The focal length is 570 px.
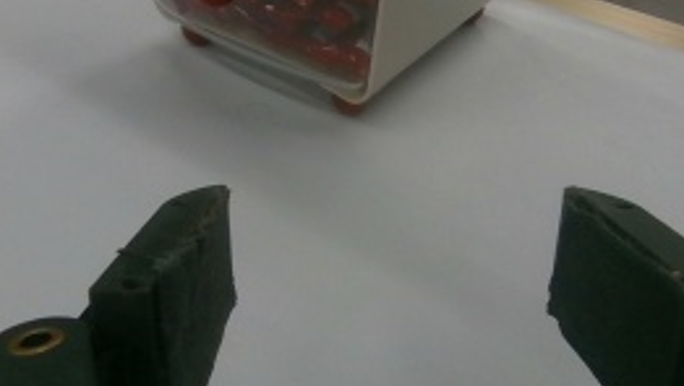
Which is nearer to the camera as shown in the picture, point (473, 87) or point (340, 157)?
point (340, 157)

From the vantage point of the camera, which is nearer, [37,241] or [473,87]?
[37,241]

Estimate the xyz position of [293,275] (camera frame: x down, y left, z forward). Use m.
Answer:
(0.027, 0.016, 0.187)

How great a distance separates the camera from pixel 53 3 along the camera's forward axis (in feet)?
1.008

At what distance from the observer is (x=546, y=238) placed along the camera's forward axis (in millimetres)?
209

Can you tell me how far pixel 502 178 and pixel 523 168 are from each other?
0.042 feet

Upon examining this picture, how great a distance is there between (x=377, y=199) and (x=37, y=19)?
211 millimetres

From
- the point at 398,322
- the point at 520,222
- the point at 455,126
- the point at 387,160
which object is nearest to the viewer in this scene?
the point at 398,322

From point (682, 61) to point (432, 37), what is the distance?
165 millimetres

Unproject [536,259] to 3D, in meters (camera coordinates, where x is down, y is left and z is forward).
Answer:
(0.024, -0.069, 0.201)

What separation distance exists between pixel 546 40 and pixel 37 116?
0.872ft

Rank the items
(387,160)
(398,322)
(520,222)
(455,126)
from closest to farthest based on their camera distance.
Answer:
1. (398,322)
2. (520,222)
3. (387,160)
4. (455,126)

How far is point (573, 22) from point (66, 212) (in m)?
0.303

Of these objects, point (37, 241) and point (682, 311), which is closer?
point (682, 311)

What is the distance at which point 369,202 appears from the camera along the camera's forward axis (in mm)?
215

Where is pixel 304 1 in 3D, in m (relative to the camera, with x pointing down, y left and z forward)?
(-0.075, 0.015, 0.220)

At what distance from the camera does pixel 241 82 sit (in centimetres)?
26.6

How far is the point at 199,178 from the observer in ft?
0.710

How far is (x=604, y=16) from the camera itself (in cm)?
40.9

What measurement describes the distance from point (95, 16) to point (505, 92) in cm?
21.8

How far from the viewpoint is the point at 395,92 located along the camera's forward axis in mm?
270

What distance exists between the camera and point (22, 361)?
60mm

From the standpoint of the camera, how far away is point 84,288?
176 mm
